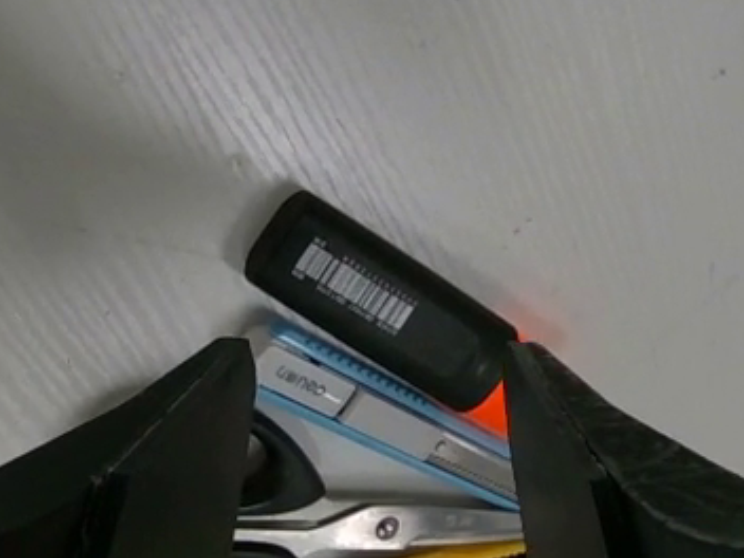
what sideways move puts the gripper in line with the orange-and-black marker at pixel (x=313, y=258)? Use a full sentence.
Laterally, the orange-and-black marker at pixel (x=313, y=258) lies away from the gripper tips by 1.5 cm to the left.
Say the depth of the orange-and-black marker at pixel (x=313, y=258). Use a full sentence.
The orange-and-black marker at pixel (x=313, y=258) is at a depth of 18.2 cm.
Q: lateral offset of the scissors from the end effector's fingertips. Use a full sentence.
To line the gripper up with the scissors, it needs to move 2.5 cm to the left.
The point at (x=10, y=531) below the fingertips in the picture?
Yes.
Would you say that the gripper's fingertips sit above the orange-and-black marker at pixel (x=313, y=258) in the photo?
No.
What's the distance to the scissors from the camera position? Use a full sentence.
The depth of the scissors is 21.6 cm.
